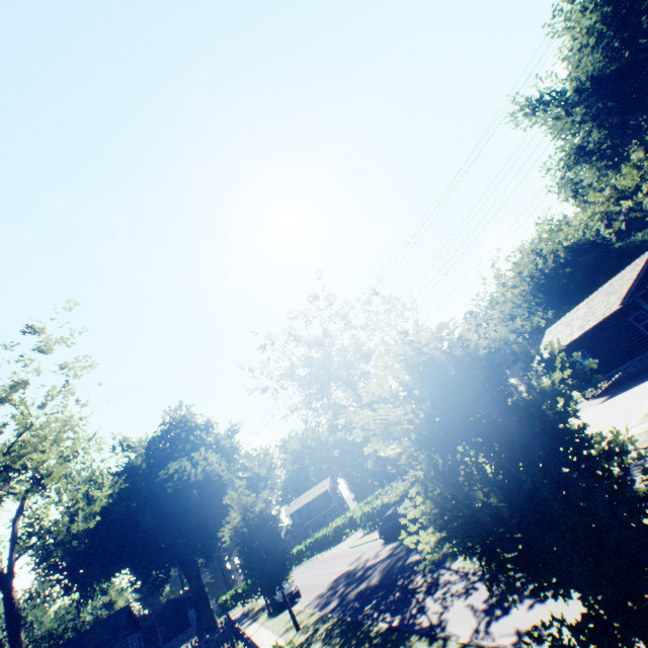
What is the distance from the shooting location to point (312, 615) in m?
17.7

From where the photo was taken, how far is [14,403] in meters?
24.0

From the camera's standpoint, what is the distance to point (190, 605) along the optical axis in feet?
200

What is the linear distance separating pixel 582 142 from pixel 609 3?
1323 centimetres

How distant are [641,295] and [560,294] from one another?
2782cm

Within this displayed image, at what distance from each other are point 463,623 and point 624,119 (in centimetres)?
4767

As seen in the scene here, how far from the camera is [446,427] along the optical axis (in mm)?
3920

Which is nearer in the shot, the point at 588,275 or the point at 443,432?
the point at 443,432

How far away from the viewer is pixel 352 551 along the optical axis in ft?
101

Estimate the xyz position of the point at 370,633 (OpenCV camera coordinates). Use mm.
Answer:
(1552, 10420, 10914)

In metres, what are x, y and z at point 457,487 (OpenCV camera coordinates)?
(1.49, 1.83, 3.63)

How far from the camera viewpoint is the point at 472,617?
832 centimetres

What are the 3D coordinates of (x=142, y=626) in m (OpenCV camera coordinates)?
(-18.02, 29.97, 32.12)

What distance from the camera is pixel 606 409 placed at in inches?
795

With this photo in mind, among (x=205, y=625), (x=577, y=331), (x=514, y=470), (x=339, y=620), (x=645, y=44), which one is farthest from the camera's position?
(x=205, y=625)

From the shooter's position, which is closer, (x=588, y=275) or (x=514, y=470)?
(x=514, y=470)

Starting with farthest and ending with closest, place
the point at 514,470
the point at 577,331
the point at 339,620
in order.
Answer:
the point at 577,331 → the point at 339,620 → the point at 514,470

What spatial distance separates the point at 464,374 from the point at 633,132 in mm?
48317

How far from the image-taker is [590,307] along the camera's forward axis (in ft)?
90.8

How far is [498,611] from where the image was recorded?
786 centimetres

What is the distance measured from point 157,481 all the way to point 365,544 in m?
23.4

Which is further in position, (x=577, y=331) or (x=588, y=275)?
(x=588, y=275)

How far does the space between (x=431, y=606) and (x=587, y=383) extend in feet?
84.0
